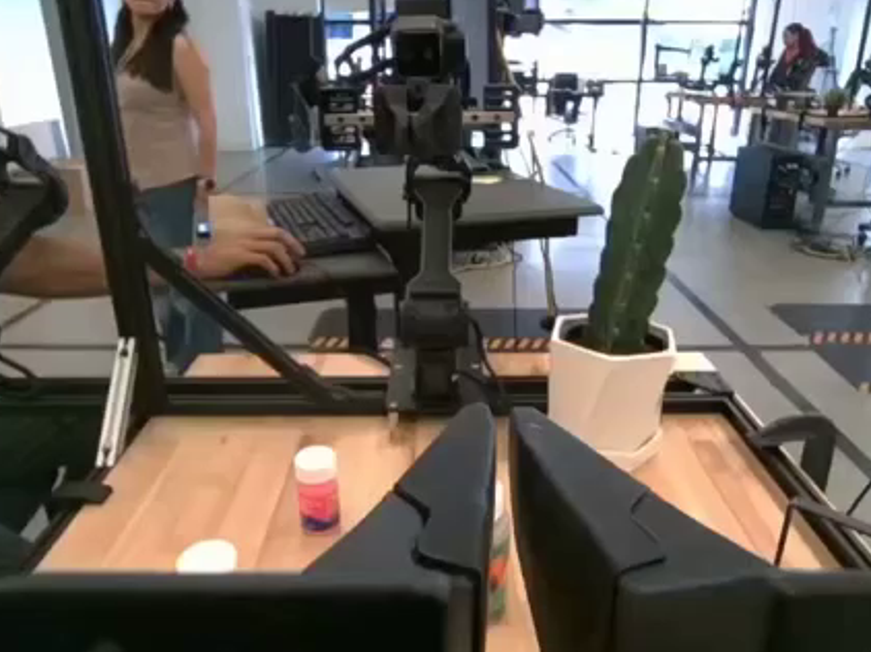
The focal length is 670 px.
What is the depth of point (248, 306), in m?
1.155
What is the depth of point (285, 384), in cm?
88.4
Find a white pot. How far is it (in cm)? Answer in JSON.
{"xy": [605, 386], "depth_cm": 68.8}
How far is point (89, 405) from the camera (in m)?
0.848
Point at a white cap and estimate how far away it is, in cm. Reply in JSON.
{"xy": [207, 558], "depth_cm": 51.3}
